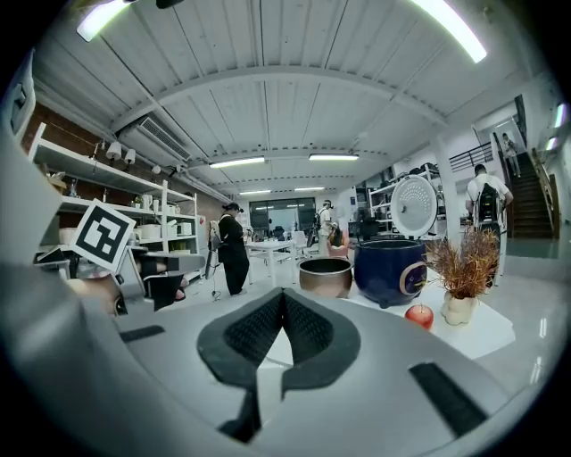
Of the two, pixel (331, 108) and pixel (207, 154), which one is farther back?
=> pixel (207, 154)
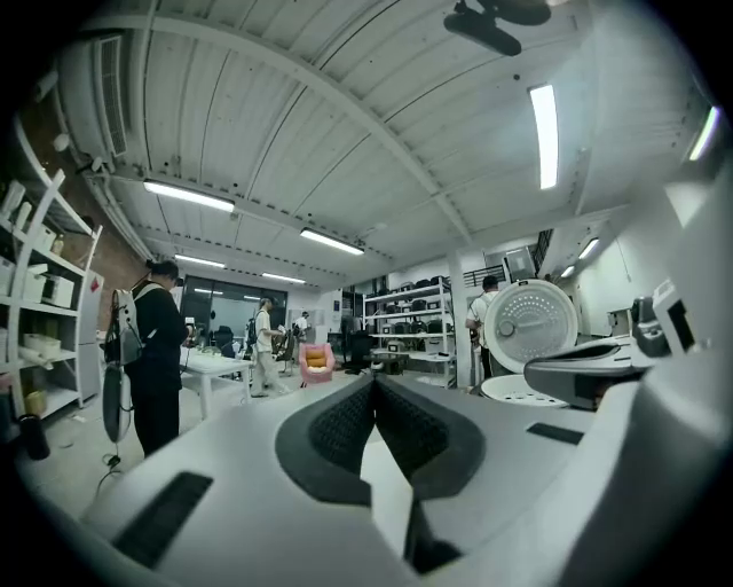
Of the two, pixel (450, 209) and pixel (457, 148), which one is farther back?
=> pixel (450, 209)
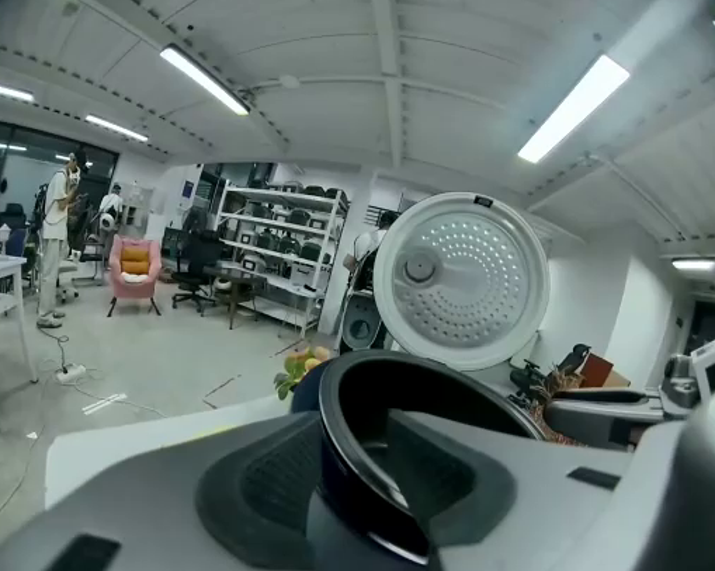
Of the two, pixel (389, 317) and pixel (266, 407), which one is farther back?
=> pixel (266, 407)
